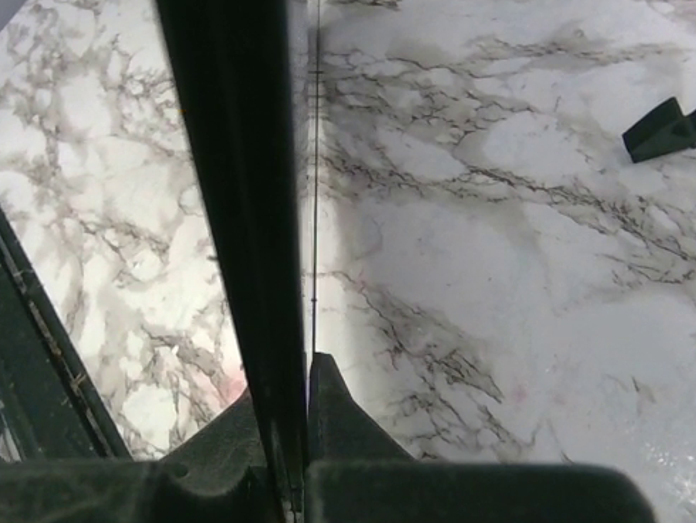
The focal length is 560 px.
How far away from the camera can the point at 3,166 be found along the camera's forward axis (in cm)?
61.1

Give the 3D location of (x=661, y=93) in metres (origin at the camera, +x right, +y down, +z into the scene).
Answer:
(0.177, -0.095, 0.326)

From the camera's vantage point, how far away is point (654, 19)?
34.6 cm

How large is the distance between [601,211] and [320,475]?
1.034 feet

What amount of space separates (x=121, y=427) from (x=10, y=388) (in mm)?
144

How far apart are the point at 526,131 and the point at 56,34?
597mm

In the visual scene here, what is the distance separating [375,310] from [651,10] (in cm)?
24.5

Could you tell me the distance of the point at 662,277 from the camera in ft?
0.941

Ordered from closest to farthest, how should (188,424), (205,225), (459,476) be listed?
(459,476)
(188,424)
(205,225)

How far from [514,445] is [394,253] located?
13.6 centimetres

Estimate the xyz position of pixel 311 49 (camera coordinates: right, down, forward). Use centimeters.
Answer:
(-3.0, -17.3, 46.5)

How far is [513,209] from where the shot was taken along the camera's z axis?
335 millimetres

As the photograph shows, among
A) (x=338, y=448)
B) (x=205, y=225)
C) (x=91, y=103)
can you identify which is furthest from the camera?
(x=91, y=103)

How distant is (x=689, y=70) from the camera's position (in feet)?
1.062

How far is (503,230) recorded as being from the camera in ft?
1.091

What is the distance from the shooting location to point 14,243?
21.58 inches

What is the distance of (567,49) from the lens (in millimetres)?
363

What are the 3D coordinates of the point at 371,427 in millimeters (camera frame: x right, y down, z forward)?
(4, 28, 92)

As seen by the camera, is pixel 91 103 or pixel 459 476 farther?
pixel 91 103

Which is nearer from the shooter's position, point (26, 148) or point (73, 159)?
point (73, 159)

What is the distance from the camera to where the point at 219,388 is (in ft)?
1.226

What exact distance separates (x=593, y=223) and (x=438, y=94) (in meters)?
0.144

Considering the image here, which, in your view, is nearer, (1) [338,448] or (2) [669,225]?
(1) [338,448]
